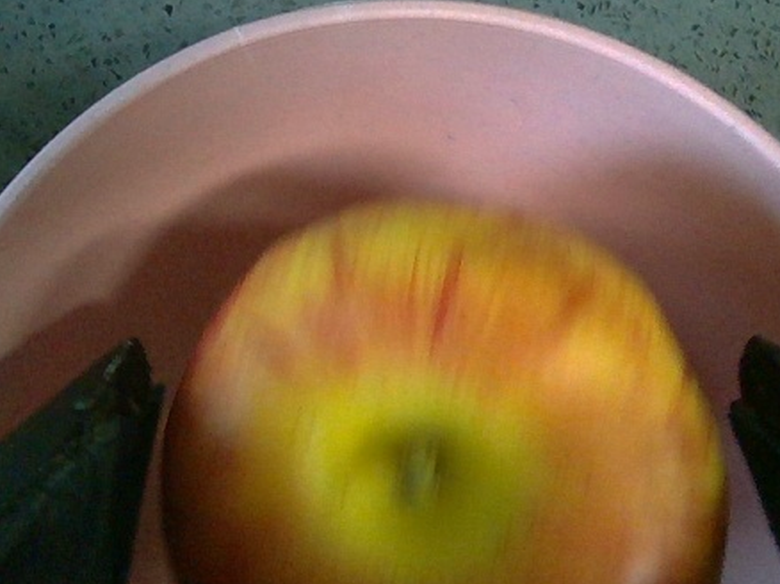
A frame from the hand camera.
forward distance from the gripper tips along the tool axis to the bowl at pixel column 387, row 102 (cm) = 2.8
fingertips to the apple at pixel column 444, row 447 (cm) = 2.8
gripper-frame up/down to the bowl at pixel column 387, row 102 (cm) = up: 2.6
